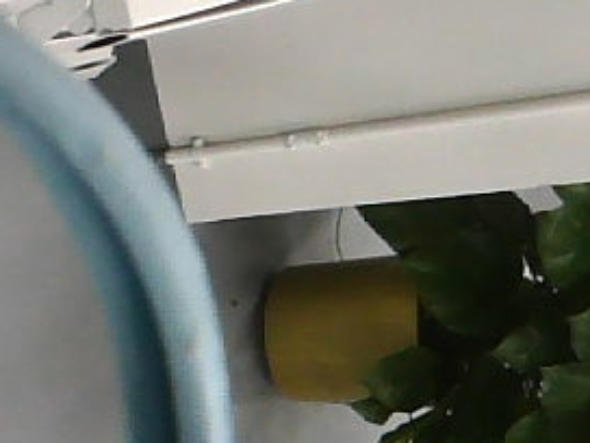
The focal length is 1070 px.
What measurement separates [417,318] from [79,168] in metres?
1.71

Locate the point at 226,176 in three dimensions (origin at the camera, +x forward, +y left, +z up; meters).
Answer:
(1.502, 0.095, 0.061)

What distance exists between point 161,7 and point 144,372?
0.45m

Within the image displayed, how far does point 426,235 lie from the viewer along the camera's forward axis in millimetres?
1622

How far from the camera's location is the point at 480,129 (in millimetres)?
1331

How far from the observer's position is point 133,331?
0.09 m

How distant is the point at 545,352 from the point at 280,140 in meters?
0.48

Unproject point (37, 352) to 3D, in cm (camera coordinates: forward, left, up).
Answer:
(141.7, 34.5, -17.7)

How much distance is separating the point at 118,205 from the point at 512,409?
65.44 inches

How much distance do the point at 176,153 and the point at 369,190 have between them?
0.945 ft

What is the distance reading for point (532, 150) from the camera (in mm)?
1315

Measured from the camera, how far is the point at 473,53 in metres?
1.30

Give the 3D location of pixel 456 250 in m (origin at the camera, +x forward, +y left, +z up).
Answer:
(1.625, -0.240, -0.046)

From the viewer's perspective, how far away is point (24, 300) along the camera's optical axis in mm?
1402

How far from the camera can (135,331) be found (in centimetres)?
8.9

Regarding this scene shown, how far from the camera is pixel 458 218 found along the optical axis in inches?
64.54

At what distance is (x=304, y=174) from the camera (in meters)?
1.45
